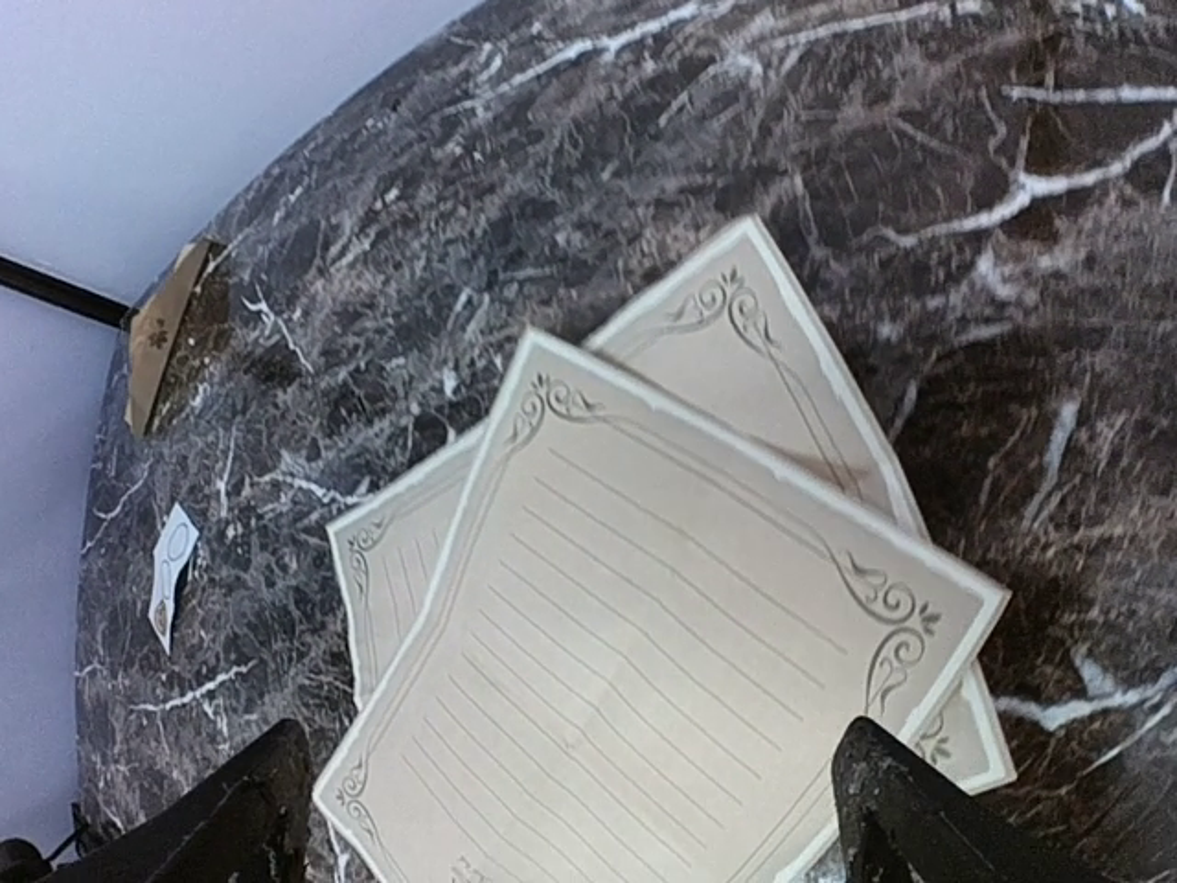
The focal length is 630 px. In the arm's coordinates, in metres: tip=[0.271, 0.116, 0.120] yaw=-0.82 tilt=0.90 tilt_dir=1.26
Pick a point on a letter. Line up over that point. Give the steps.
Letter: at (662, 683)
Going straight down, the gripper lands at: (750, 701)
Offset right in the image ≈ -0.032 m
Offset up in the image ≈ 0.005 m
Image right, in the arm's axes = (cos(yaw), sin(yaw)) = (cos(-0.82), sin(-0.82)) = (0.682, -0.731)
Image up, in the arm's axes = (-sin(yaw), cos(yaw)) = (0.731, 0.682)
Move = offset right × image right + offset up × image up = -0.032 × (0.682, -0.731) + 0.005 × (0.731, 0.682) = (-0.018, 0.027) m
New position = tip + move = (0.271, 0.116) + (-0.018, 0.027) = (0.253, 0.143) m
Length of the move = √((-0.018)² + 0.027²) = 0.032 m
Lined up already (within 0.02 m)? 0.032 ≥ 0.02, so no
